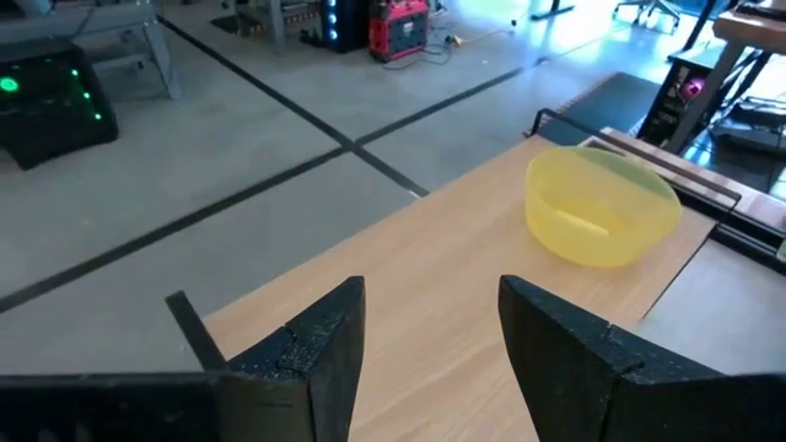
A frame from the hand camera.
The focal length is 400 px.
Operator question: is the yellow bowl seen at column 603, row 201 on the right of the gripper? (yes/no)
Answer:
Yes
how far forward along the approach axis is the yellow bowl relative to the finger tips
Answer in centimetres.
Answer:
26.0
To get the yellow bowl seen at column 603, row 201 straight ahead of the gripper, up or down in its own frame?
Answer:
down
